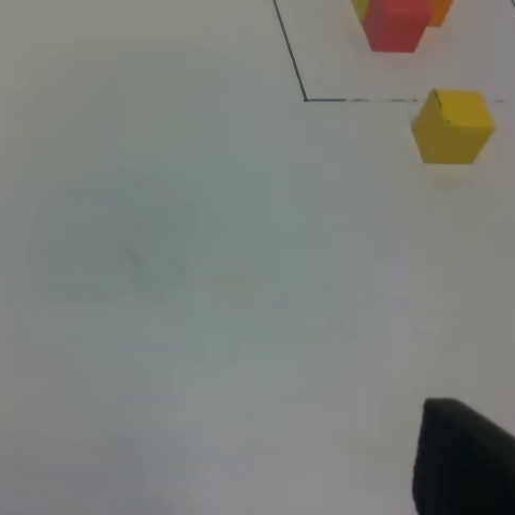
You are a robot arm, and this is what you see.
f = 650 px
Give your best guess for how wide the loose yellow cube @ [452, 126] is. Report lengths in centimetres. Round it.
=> 6cm.
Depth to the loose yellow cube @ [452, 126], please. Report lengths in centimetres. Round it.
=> 47cm.
